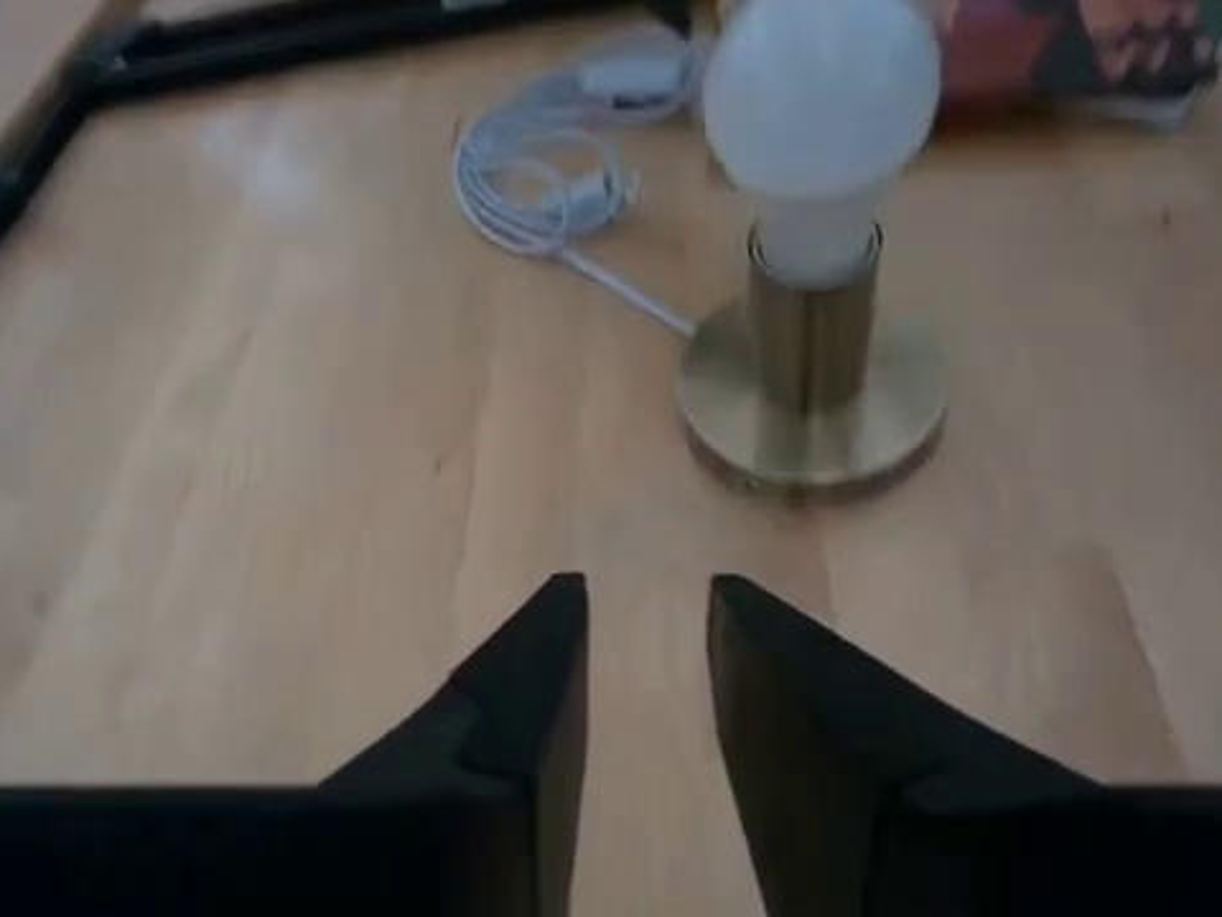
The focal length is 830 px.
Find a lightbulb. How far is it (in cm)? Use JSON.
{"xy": [826, 64], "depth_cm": 19.3}
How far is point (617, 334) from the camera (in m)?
0.36
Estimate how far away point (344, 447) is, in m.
0.35
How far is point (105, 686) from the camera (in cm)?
30.6
